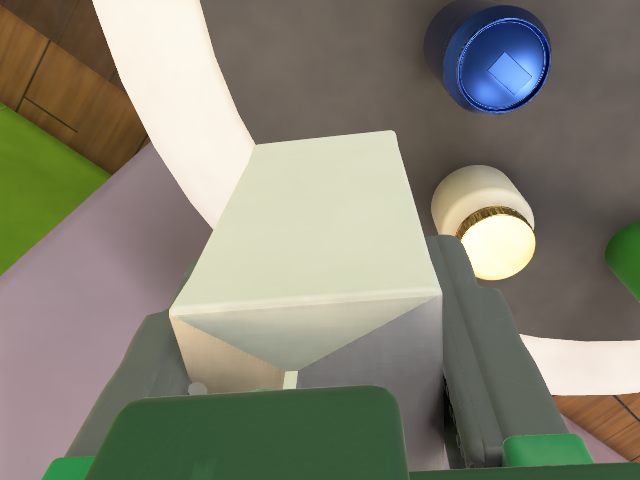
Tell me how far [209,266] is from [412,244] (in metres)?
0.046

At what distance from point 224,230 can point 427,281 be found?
57mm

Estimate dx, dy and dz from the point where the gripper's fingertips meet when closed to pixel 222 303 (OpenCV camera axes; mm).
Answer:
(-21, -1, -58)

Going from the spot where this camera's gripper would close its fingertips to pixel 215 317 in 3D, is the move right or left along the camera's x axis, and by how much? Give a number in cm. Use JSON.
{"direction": "left", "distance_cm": 2.3}

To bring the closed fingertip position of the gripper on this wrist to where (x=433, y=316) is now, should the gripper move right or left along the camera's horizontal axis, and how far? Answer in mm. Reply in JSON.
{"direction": "right", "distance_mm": 19}

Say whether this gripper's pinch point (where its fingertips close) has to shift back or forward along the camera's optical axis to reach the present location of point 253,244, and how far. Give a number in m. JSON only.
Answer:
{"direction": "back", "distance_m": 0.037}

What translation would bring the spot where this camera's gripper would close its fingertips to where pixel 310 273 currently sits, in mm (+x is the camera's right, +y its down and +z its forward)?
(-4, -7, -52)

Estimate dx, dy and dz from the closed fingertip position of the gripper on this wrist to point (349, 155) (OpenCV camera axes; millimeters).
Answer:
(7, -42, 12)

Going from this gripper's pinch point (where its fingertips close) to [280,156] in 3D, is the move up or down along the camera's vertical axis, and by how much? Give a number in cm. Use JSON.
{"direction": "up", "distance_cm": 4.3}

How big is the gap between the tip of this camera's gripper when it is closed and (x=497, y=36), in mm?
217

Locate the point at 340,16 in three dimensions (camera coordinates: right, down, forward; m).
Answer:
(0.016, -0.175, 0.397)

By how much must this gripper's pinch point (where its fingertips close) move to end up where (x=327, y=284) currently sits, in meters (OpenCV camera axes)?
(-0.001, -0.005, -0.057)

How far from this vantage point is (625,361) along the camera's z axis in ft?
1.814

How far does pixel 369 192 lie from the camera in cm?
14.0

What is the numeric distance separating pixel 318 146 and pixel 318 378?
11.3 centimetres

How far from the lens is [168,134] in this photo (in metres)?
0.455

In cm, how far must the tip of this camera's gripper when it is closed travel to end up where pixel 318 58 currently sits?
30.2

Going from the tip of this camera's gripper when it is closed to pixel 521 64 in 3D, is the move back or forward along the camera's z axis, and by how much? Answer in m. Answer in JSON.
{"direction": "forward", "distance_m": 0.146}

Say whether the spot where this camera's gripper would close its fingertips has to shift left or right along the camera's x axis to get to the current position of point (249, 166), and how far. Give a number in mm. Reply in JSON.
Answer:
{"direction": "left", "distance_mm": 26}

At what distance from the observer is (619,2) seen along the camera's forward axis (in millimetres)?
384
